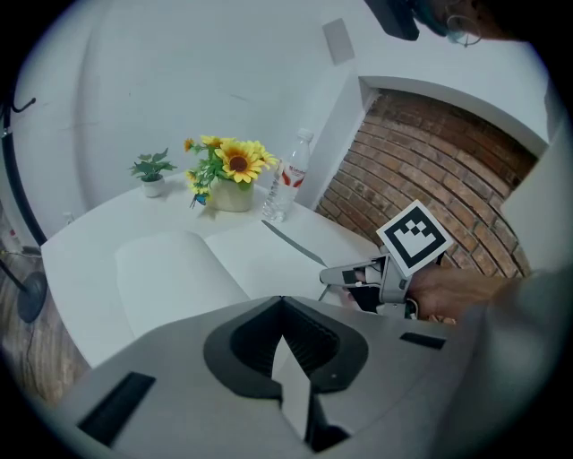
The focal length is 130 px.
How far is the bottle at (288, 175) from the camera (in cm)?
29.0
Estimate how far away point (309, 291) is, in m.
0.219
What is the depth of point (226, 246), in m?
0.225
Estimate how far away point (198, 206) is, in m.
0.285
